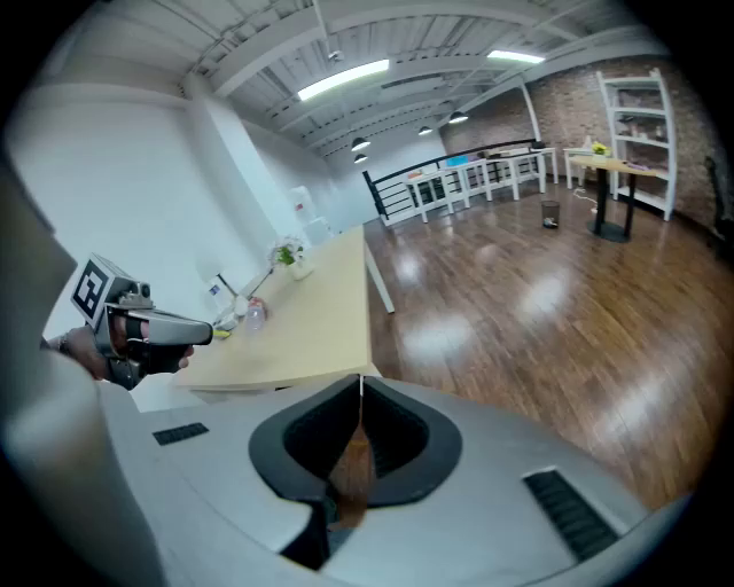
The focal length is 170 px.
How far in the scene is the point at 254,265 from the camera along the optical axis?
129.3 cm

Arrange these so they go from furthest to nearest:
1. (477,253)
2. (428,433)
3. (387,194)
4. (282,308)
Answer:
(387,194) → (477,253) → (282,308) → (428,433)

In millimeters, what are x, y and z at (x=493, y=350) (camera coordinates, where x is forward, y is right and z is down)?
(855, 756, 343)

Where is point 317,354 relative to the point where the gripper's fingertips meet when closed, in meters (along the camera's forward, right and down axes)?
(0.239, -0.093, 0.079)

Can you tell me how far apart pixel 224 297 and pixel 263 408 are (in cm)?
127.4

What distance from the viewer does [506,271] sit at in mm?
1263

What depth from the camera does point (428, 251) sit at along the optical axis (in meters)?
2.008

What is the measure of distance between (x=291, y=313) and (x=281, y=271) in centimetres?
55.2

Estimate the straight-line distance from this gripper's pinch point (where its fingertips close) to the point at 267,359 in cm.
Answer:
39.0

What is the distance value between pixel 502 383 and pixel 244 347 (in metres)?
1.154

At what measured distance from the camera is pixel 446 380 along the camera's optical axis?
0.853 m

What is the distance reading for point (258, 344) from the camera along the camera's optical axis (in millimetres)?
458

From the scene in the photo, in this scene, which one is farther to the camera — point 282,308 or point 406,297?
point 406,297

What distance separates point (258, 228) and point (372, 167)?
454.9 cm

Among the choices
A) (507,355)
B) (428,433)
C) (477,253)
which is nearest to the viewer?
(428,433)

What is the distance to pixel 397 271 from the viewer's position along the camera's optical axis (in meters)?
1.922

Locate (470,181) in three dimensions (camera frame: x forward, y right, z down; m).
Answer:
(2.986, 2.249, -2.347)

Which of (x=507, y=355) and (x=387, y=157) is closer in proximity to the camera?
(x=507, y=355)

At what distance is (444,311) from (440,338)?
0.833 ft

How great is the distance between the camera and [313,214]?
6.721 feet

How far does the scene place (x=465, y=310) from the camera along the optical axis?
1172 mm

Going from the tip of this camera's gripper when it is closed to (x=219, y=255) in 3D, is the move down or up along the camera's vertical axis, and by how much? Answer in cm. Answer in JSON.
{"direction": "up", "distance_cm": 31.3}

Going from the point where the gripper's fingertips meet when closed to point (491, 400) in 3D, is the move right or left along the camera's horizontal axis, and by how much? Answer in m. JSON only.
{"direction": "right", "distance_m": 0.633}

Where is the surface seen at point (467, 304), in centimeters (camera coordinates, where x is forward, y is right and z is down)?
(119.9, 77.4, 9.4)

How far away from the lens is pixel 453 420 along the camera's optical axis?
56 millimetres

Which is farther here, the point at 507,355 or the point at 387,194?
the point at 387,194

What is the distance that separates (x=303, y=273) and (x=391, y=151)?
550.9 centimetres
